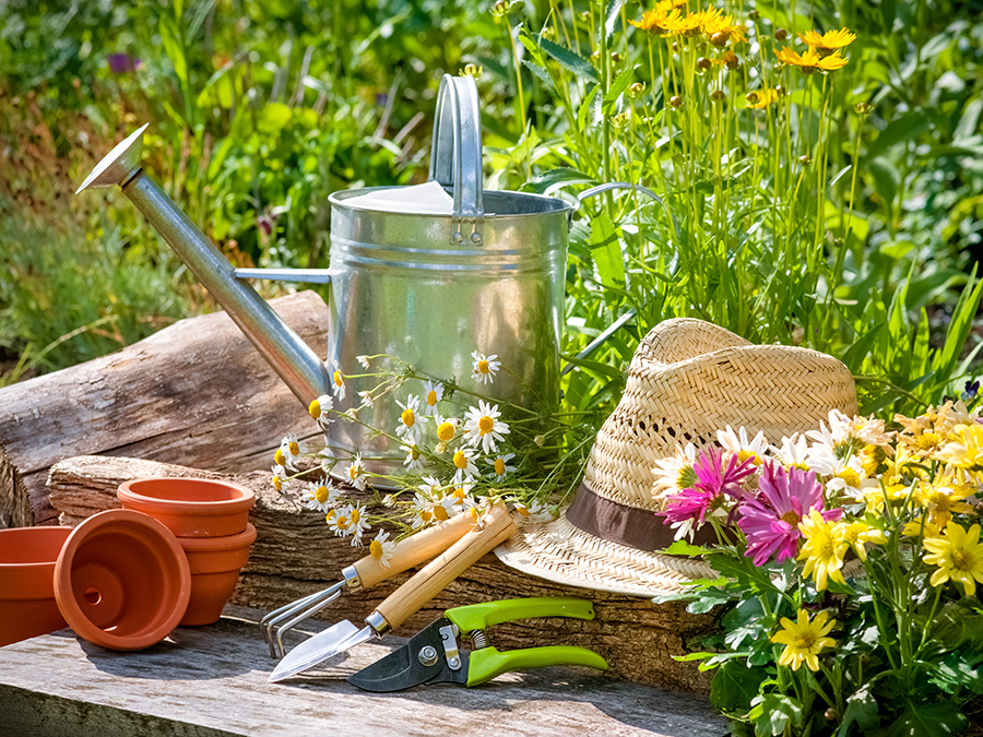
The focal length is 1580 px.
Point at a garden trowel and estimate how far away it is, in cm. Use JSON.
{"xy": [402, 595], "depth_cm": 123.8}
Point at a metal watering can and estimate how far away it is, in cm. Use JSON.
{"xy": [400, 285], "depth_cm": 135.2}
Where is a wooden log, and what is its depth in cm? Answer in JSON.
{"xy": [321, 561], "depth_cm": 138.2}
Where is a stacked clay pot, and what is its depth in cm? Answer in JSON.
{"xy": [200, 533], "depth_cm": 129.7}
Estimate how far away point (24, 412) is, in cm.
156.5
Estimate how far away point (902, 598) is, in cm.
105.1
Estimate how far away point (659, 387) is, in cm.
123.1
